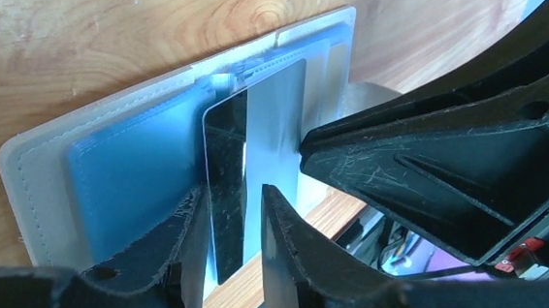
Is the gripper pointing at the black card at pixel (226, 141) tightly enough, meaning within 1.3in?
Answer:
Yes.
